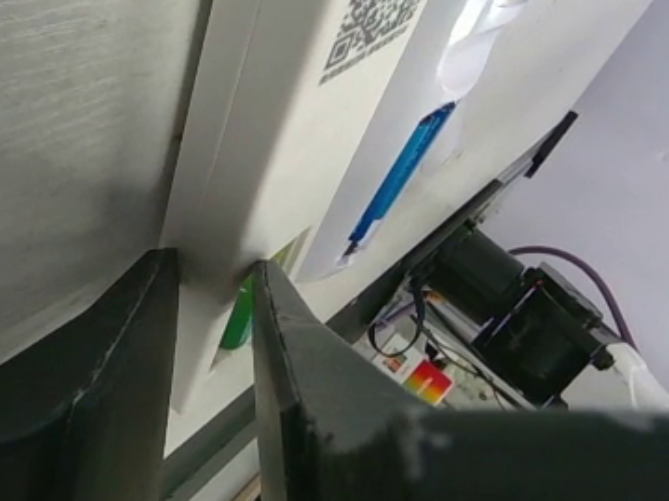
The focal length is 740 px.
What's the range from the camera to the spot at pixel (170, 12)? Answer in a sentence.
The spot at pixel (170, 12) sits 10.2 cm from the camera.
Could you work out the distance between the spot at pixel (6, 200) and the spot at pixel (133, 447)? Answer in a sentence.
The distance separating the spot at pixel (6, 200) and the spot at pixel (133, 447) is roughly 3.9 cm.
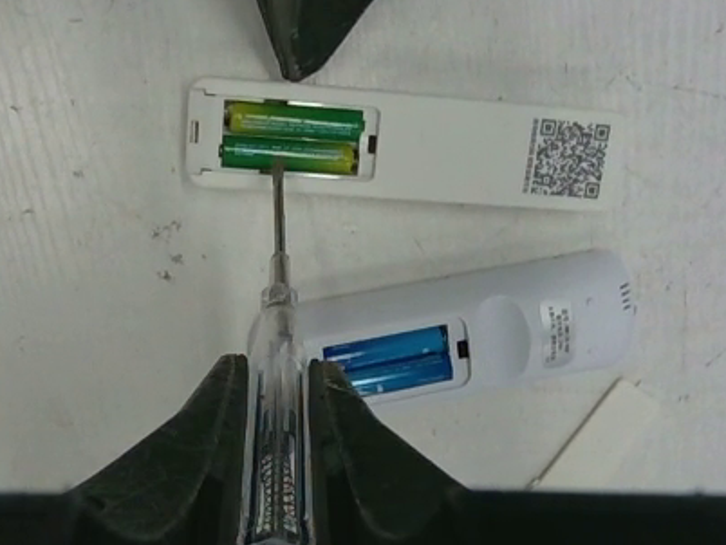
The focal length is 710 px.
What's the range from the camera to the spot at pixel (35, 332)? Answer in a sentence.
The spot at pixel (35, 332) sits 24.3 cm from the camera.
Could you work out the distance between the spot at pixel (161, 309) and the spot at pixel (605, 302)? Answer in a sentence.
The distance separating the spot at pixel (161, 309) and the spot at pixel (605, 302) is roughly 16.0 cm.
